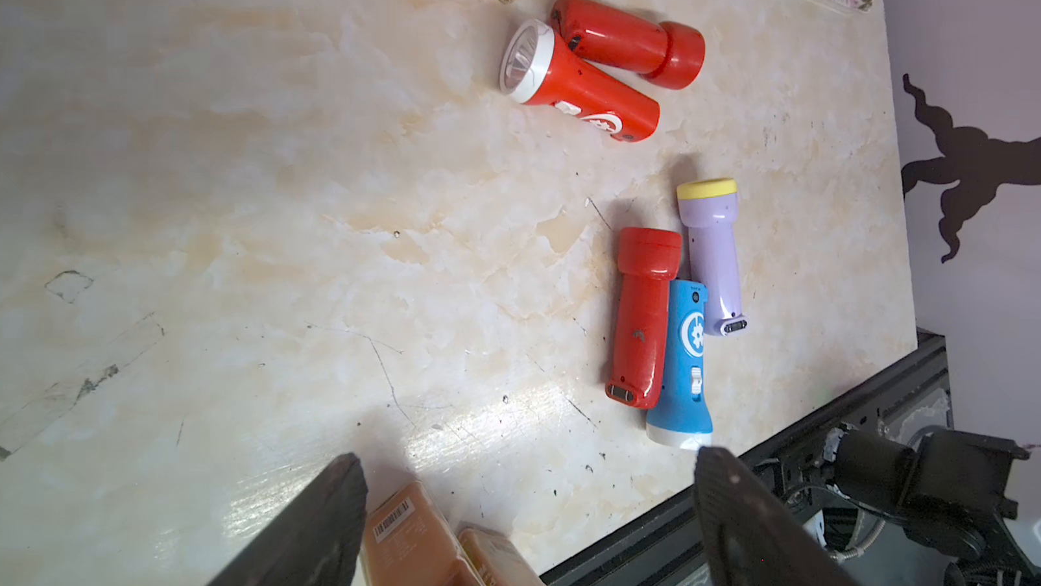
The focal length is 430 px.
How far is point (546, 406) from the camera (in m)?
0.307
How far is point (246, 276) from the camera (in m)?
0.223
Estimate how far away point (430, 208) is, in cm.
27.1
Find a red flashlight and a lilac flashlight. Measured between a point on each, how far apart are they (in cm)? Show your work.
Red flashlight: at (648, 256), depth ≈ 30.9 cm
Lilac flashlight: at (705, 199), depth ≈ 34.3 cm
Offset in the image plane ≈ 6.7 cm
Depth offset = 34.3 − 30.9 = 3.4 cm
Distance = √(offset in the image plane² + depth offset²) = √(6.7² + 3.4²) = 7.5 cm
